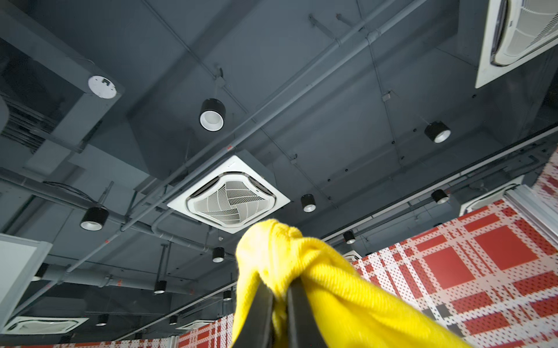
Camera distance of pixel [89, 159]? 1.771 m
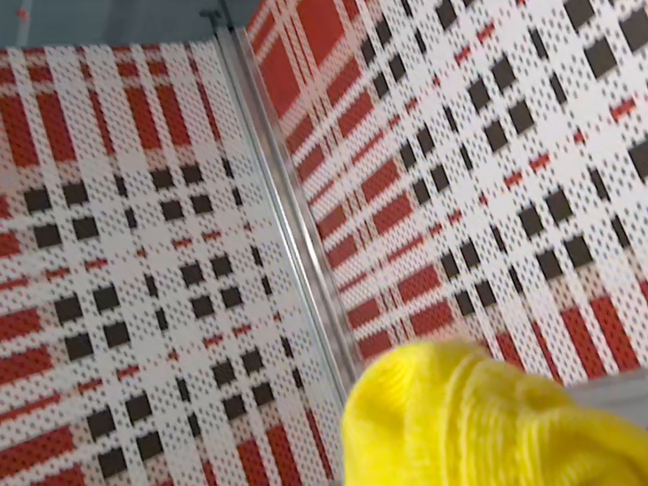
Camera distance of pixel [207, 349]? 0.673 m
